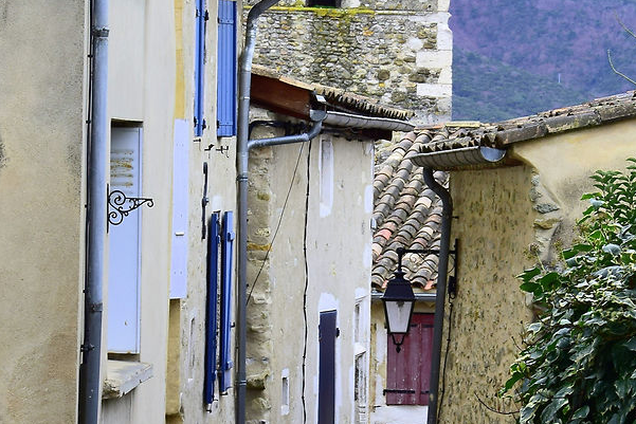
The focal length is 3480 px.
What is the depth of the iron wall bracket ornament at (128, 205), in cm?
1874.9
